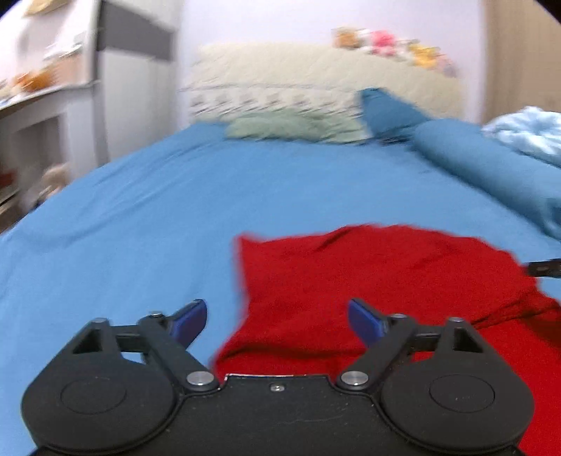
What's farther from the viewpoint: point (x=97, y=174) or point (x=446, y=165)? point (x=446, y=165)
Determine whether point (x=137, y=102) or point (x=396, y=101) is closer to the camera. point (x=137, y=102)
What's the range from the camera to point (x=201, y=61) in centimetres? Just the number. 124.9
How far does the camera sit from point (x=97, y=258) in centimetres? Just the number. 27.9
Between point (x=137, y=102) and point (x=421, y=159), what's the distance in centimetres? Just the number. 132.2
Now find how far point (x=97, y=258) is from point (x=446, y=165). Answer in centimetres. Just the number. 101.7
